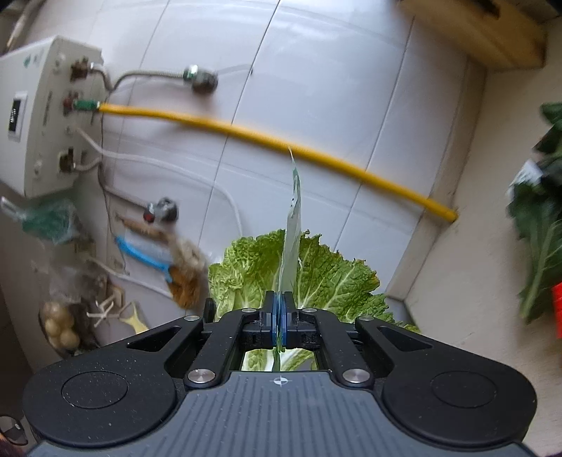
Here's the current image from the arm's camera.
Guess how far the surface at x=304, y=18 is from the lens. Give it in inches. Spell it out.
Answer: fourteen inches
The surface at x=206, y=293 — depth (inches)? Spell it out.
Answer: twenty-one inches
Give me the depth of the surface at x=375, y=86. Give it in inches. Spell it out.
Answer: fifteen inches
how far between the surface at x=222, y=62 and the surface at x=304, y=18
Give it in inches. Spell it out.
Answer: seven inches
